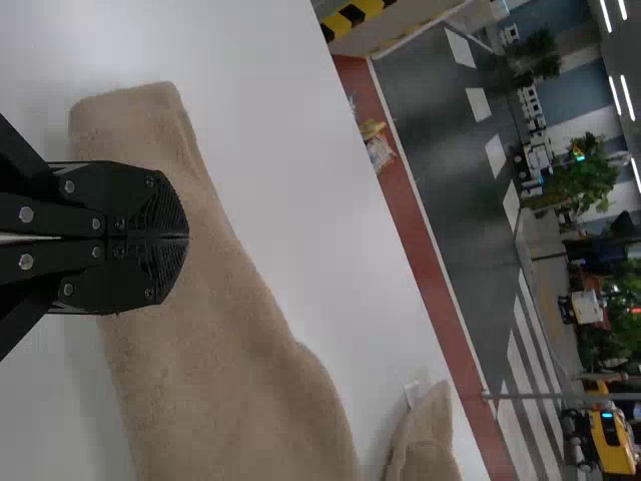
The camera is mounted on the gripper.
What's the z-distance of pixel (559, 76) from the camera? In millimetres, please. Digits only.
11502

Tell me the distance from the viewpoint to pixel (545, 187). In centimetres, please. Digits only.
839.6

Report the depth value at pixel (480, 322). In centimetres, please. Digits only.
361.6

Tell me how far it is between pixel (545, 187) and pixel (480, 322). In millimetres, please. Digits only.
6130

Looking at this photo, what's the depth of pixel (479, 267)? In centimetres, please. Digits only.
406.5

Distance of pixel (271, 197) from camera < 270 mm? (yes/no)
no

